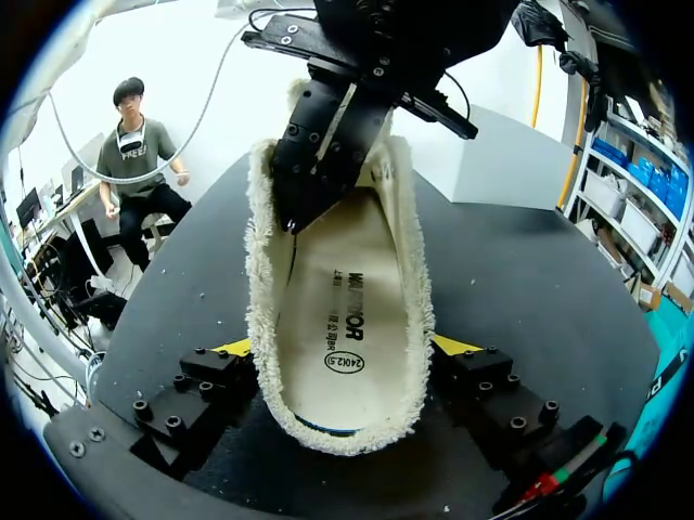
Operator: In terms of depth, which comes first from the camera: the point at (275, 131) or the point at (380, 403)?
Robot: the point at (380, 403)
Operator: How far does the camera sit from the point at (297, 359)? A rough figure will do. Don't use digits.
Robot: nine centimetres
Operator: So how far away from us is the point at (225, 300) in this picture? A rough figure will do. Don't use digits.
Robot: fifteen centimetres
